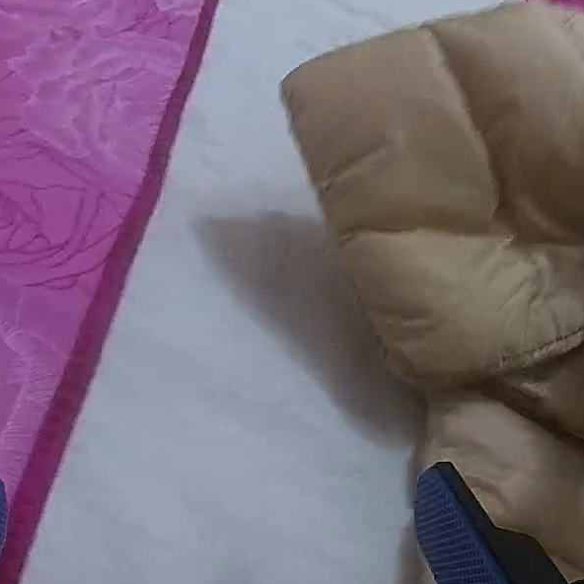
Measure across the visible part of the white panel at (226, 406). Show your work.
Actual size ≈ 10.5 cm
Opposite edges: (96, 367), (413, 462)
Apparent size = √((413 - 96)² + (462 - 367)²) = 331 px
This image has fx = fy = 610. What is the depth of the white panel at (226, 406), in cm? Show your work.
Distance = focal length · actual size / apparent size = 610 · 10.5 / 331 = 19.4 cm
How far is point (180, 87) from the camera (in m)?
0.276
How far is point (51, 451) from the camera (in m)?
0.161
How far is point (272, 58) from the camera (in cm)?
30.8
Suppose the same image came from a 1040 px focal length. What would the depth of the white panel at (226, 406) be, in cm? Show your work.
Distance = focal length · actual size / apparent size = 1040 · 10.5 / 331 = 33.0 cm
